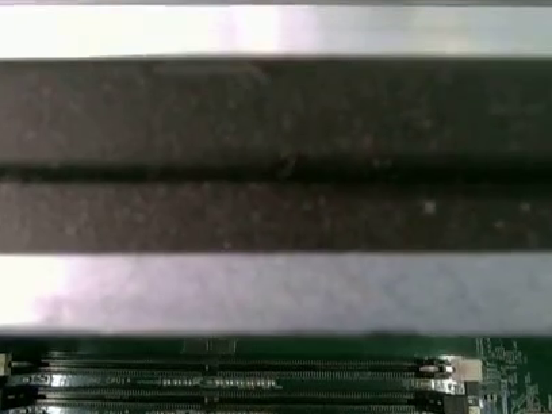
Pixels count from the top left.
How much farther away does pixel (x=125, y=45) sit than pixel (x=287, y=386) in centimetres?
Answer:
5.9
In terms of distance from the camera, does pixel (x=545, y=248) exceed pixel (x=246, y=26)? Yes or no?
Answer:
No
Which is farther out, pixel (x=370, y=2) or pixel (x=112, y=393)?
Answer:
pixel (x=370, y=2)
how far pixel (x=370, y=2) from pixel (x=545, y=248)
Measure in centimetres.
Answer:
22.4
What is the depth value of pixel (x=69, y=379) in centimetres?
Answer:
16.9
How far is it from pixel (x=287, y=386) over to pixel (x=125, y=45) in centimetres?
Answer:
15.6
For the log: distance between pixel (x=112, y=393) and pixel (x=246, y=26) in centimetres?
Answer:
15.8
